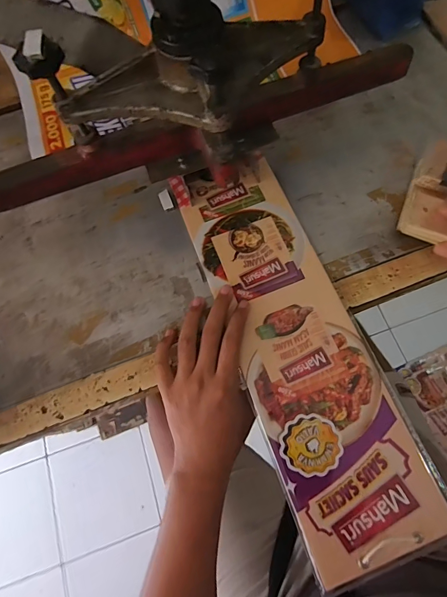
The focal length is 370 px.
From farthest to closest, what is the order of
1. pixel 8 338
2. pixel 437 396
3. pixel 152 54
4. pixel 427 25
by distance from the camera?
pixel 437 396 > pixel 427 25 > pixel 8 338 > pixel 152 54

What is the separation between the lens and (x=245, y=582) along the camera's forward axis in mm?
506

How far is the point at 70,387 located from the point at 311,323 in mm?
254

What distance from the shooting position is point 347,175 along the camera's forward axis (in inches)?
17.20

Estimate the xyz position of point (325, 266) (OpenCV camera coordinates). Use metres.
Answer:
(0.114, -0.036, 0.403)

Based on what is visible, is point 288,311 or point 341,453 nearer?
point 341,453

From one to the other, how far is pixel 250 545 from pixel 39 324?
40.5cm

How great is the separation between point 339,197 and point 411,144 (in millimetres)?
124

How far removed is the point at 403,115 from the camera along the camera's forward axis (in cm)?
46.8

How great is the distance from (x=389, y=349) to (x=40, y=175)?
4.025ft

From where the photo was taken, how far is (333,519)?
0.321 meters

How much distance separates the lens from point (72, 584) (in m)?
1.137

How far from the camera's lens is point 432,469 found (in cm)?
32.4

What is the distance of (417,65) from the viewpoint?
495mm

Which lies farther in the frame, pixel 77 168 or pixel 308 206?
pixel 308 206

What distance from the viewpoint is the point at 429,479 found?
1.058 feet

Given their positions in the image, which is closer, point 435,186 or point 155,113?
point 155,113

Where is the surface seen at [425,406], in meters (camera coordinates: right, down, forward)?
(0.655, 0.347, 1.173)

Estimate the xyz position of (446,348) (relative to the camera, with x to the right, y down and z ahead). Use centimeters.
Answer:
(76.4, 17.1, 123.3)

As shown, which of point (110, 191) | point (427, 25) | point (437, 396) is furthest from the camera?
point (437, 396)

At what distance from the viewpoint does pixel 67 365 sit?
1.294ft

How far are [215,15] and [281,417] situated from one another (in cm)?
35.6

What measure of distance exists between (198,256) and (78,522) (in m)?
1.146
